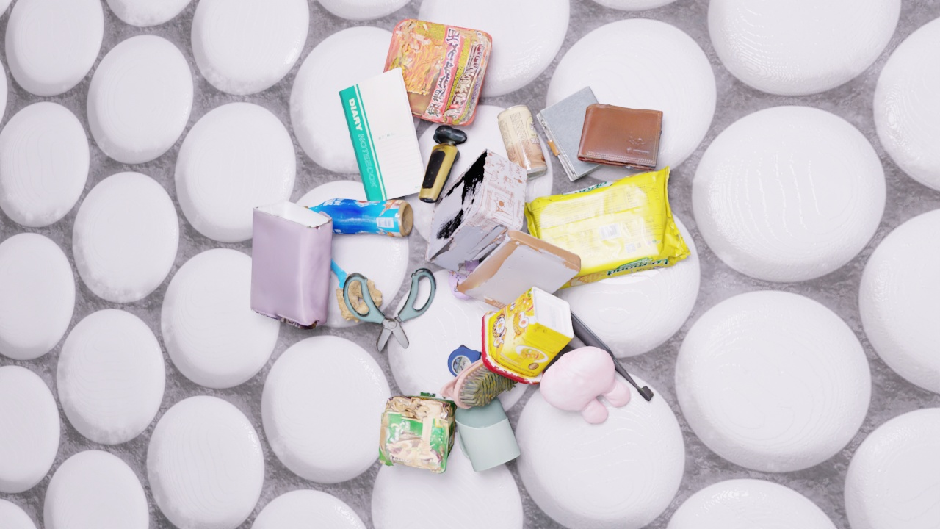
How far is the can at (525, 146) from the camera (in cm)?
112.8
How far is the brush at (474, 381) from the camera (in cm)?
108.4
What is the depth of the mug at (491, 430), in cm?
112.1
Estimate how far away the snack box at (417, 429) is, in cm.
113.0
